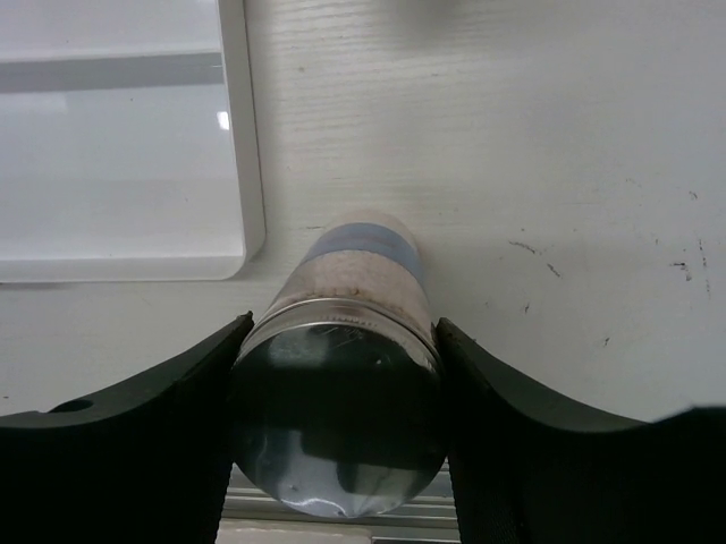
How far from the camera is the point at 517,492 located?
0.07 m

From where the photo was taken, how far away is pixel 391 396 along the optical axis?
10.2cm

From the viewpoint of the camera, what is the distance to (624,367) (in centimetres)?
25.7

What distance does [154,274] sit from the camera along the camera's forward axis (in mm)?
255

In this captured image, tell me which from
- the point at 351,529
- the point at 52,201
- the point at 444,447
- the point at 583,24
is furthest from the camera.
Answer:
the point at 351,529

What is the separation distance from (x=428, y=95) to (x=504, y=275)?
10.4 centimetres

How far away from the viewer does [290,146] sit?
233mm

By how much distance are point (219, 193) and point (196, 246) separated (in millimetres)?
34

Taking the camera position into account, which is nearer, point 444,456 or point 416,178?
point 444,456

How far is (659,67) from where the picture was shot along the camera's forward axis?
210 mm

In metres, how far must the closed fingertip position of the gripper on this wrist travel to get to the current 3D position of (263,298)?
0.12

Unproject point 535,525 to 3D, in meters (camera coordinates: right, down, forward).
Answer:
(0.027, 0.038, 0.068)

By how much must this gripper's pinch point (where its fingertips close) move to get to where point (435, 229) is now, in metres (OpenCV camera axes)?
(0.045, -0.043, 0.091)

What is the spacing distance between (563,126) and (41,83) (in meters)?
0.27

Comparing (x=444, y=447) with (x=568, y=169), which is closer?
(x=444, y=447)

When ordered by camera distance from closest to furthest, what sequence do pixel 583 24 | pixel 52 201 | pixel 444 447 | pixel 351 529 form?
pixel 444 447 < pixel 583 24 < pixel 52 201 < pixel 351 529

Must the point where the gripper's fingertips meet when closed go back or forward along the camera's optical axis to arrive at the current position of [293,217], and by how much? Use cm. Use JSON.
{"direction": "forward", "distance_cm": 9.5}

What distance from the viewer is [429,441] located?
0.11m

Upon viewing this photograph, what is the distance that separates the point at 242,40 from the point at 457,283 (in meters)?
0.17

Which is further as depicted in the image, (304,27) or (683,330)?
(683,330)

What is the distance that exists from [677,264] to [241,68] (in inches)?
9.75

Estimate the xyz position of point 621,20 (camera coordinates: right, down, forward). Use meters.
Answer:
(0.121, -0.121, 0.205)

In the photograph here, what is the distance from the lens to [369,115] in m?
0.23

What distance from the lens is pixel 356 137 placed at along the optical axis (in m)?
0.23

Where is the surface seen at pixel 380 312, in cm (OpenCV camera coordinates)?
(0.4, 0.8, 10.9)

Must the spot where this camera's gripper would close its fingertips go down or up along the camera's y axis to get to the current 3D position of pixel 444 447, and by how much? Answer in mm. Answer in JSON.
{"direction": "down", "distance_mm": 25}

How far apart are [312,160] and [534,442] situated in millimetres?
198
